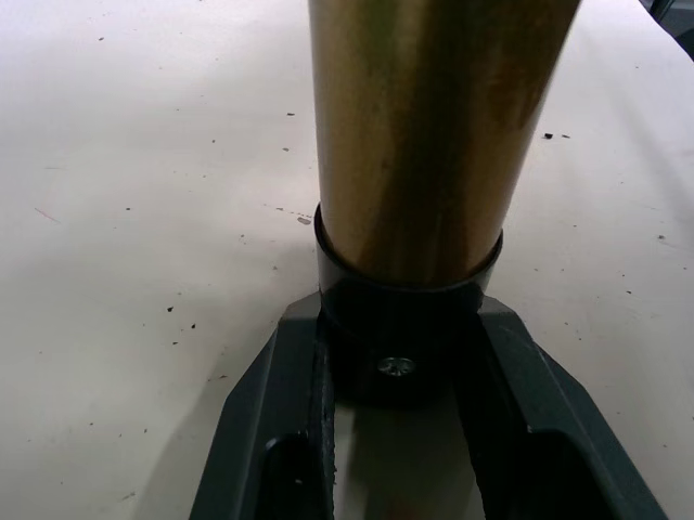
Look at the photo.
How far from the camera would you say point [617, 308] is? approx. 10.9 centimetres
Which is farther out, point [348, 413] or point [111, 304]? point [111, 304]
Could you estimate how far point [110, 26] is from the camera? approx. 23.0 centimetres
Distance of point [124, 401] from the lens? approx. 9.1 centimetres
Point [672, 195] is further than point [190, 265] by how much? approx. 2.6 centimetres
